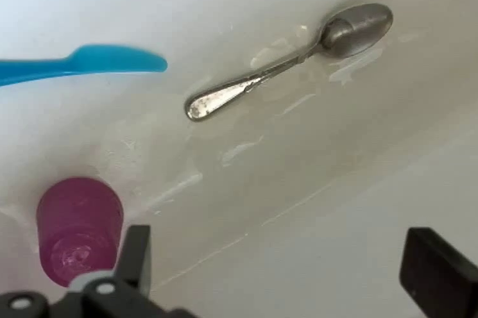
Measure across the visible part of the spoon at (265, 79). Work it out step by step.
Physical size: about 19.2 cm
Edge pixels: (193, 121), (389, 9)
Size in pixels = sqrt((389 - 193)^2 + (121 - 9)^2) = 226 px
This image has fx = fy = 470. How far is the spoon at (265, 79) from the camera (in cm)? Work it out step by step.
Distance from the camera = focal length * physical size / size in pixels = 470 * 19.2 / 226 = 39.9 cm
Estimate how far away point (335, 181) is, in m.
0.469
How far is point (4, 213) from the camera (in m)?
0.412
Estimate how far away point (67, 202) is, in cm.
38.0
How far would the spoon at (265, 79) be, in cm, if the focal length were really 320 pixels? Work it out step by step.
Distance from the camera = focal length * physical size / size in pixels = 320 * 19.2 / 226 = 27.2 cm
